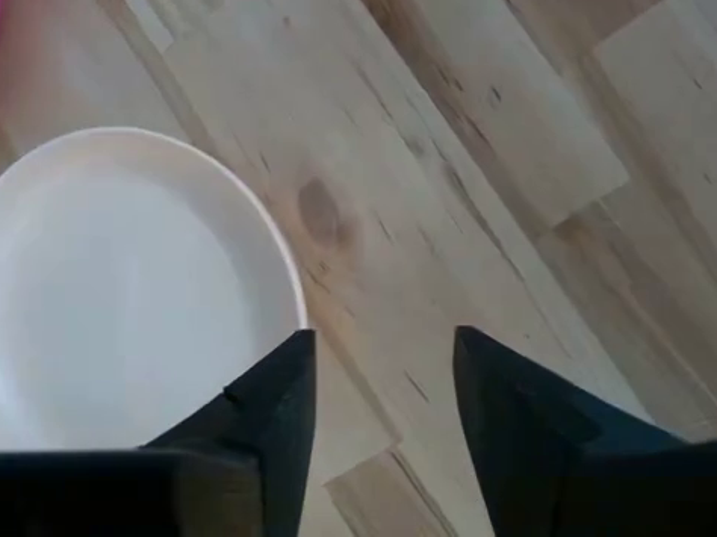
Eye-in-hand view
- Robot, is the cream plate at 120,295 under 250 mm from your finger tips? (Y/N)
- Y
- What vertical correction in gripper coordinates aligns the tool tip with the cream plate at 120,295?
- down: 43 mm
